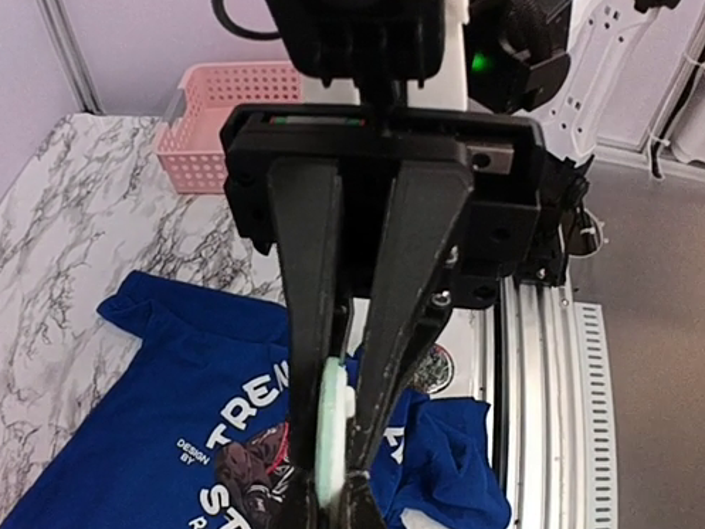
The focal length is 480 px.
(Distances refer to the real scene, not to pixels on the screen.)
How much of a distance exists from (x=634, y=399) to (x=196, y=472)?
478mm

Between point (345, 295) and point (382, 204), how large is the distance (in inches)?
1.41

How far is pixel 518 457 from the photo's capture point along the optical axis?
0.450 metres

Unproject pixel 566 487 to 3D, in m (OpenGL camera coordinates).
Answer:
(0.220, -0.228, -0.428)

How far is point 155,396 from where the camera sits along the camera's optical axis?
456 mm

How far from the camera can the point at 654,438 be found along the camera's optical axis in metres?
0.452

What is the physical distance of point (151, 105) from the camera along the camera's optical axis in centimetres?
81.2

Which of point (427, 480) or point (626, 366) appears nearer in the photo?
point (427, 480)

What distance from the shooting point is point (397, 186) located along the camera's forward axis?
0.120 m

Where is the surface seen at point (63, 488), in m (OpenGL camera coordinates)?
(-0.288, -0.231, -0.393)

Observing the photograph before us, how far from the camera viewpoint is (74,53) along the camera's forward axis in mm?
703

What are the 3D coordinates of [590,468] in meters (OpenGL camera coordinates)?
(0.251, -0.215, -0.438)

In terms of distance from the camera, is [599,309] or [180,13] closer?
[599,309]

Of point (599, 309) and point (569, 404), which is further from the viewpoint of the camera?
point (599, 309)

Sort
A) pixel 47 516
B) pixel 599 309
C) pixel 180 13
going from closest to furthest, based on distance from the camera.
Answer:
pixel 47 516 → pixel 599 309 → pixel 180 13

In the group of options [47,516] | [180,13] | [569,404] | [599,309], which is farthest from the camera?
[180,13]

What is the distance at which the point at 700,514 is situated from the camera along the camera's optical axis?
0.396 m

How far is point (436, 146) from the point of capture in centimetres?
12.8

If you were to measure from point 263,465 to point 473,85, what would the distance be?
14.46 inches

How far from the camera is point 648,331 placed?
1.742 ft

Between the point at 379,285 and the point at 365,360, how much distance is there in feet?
0.058

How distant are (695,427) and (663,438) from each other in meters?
0.055

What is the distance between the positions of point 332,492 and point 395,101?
109mm
